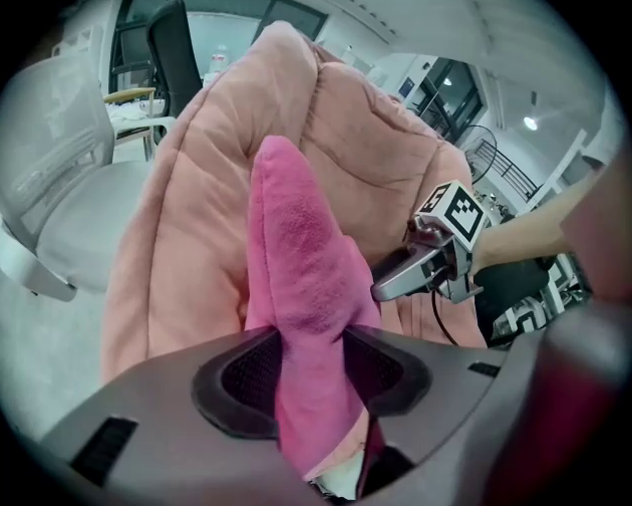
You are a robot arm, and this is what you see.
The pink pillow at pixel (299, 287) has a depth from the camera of 9.4 centimeters.
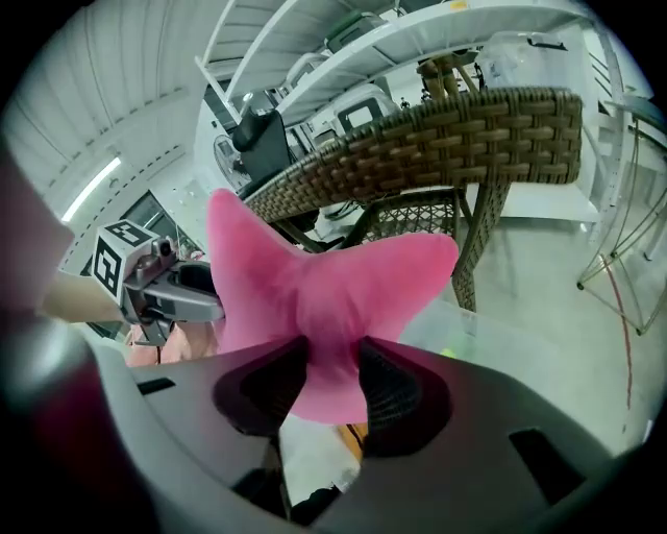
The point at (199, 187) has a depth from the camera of 249.8 centimeters.
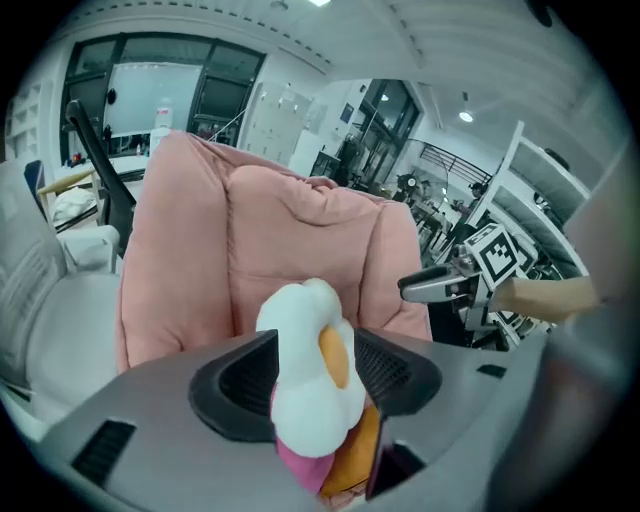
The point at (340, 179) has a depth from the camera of 370.6 centimeters.
